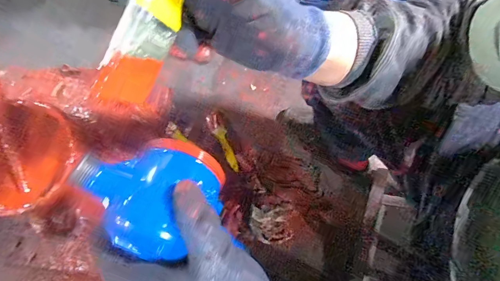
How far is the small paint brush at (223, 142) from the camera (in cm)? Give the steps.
Edge pixels: (209, 114), (239, 172)
Real size across the view ≈ 15.9 cm
Apparent size = √((239 - 209)² + (172 - 114)²) = 65 px
Focal length ≈ 310 px
Depth = focal length × real size / apparent size = 310 × 15.9 / 65 = 75.8 cm
